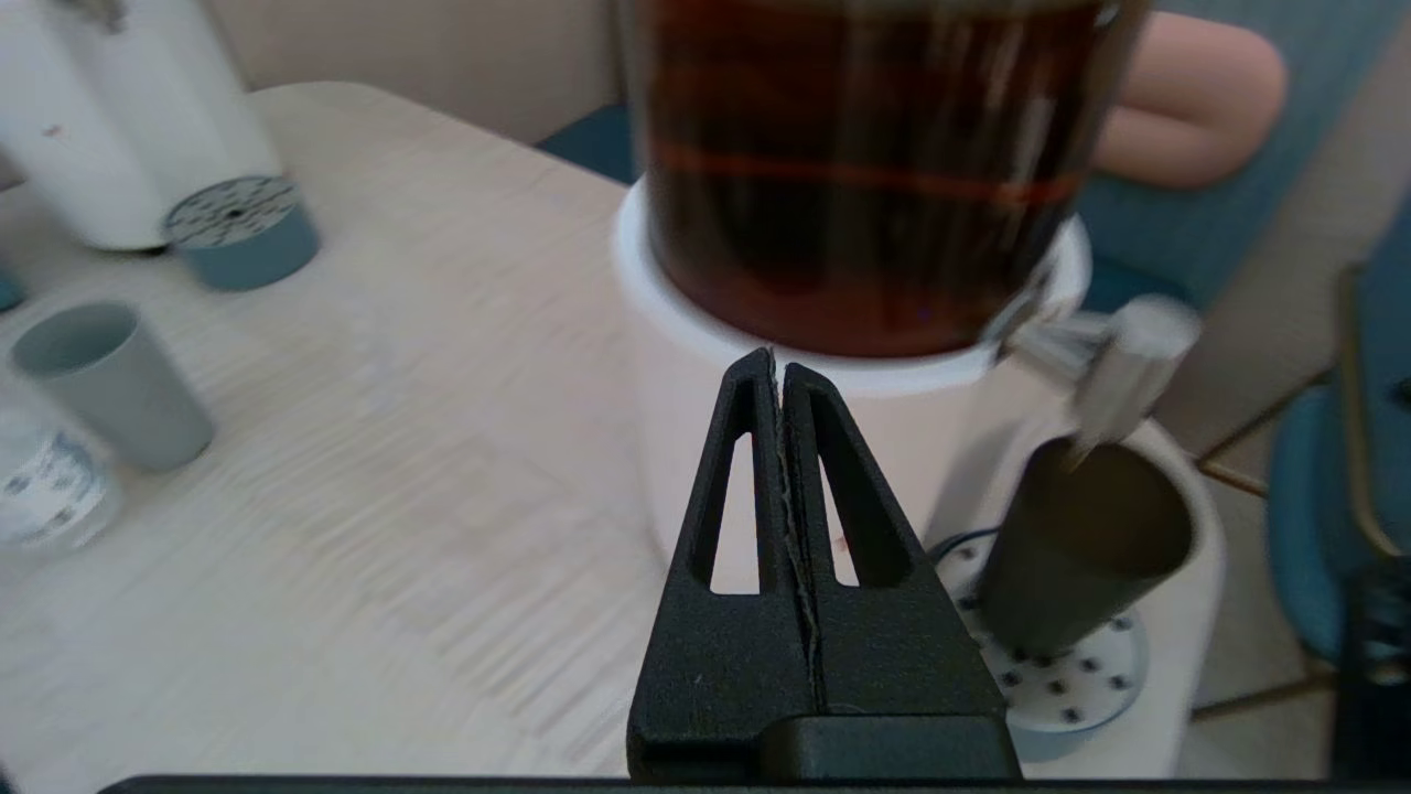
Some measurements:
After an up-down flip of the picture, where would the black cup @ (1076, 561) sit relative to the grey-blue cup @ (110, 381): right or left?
Right

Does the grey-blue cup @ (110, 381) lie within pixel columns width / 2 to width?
No

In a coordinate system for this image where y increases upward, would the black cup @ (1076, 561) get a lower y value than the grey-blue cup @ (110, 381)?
Yes

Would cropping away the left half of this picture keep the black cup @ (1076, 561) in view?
Yes

